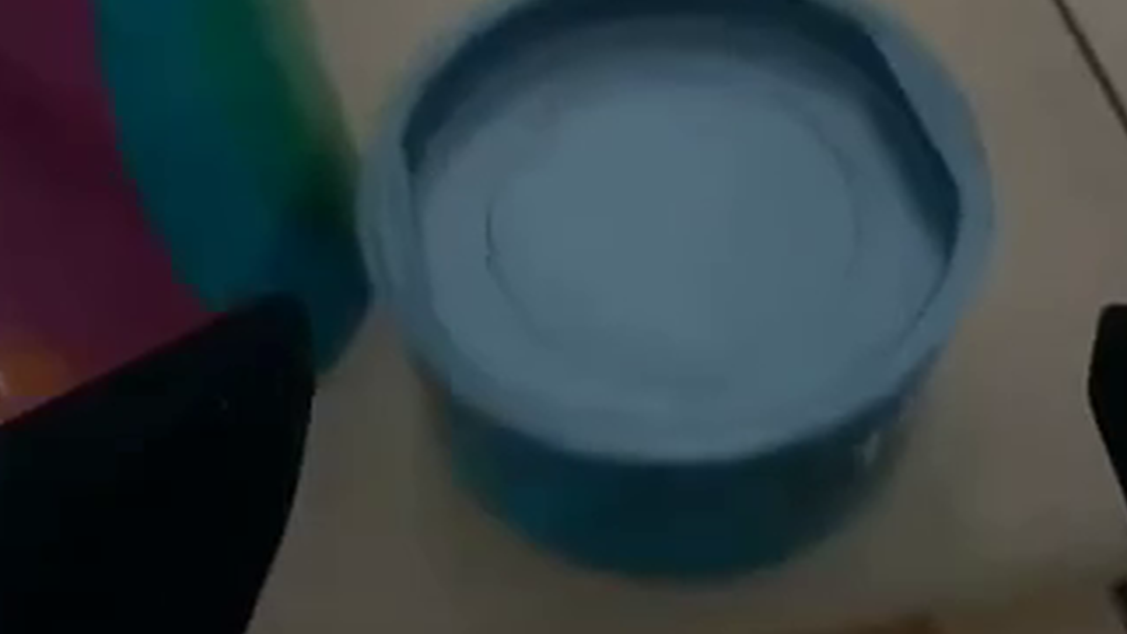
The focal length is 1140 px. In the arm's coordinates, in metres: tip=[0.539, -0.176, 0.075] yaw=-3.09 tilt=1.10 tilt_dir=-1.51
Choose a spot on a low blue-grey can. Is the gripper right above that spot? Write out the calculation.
Low blue-grey can: at (673, 243)
Spot straight below the gripper: (731, 373)
Offset right in the image ≈ -0.005 m
Offset up in the image ≈ 0.016 m
Image right, in the arm's axes = (cos(yaw), sin(yaw)) = (cos(-3.09), sin(-3.09)) = (-0.999, -0.052)
Image up, in the arm's axes = (-sin(yaw), cos(yaw)) = (0.052, -0.999)
Move = offset right × image right + offset up × image up = -0.005 × (-0.999, -0.052) + 0.016 × (0.052, -0.999) = (0.006, -0.016) m
New position = tip + move = (0.539, -0.176) + (0.006, -0.016) = (0.545, -0.192) m
Length of the move = √(0.006² + (-0.016)²) = 0.017 m
Lined up (within 0.02 m)? 0.017 < 0.02, so yes
